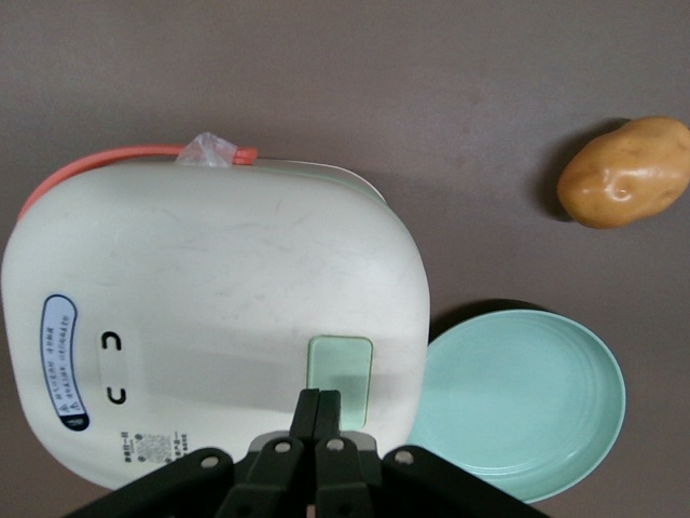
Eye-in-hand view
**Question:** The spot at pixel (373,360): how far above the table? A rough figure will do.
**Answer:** roughly 19 cm

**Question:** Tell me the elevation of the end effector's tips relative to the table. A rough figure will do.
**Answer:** roughly 20 cm

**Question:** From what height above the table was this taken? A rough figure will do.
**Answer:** roughly 34 cm

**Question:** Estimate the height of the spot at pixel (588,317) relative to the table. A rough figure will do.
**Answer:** roughly 0 cm

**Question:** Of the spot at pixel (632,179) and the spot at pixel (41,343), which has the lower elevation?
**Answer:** the spot at pixel (632,179)

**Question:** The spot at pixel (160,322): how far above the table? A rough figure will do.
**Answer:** roughly 19 cm

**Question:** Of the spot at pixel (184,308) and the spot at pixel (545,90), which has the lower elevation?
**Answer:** the spot at pixel (545,90)

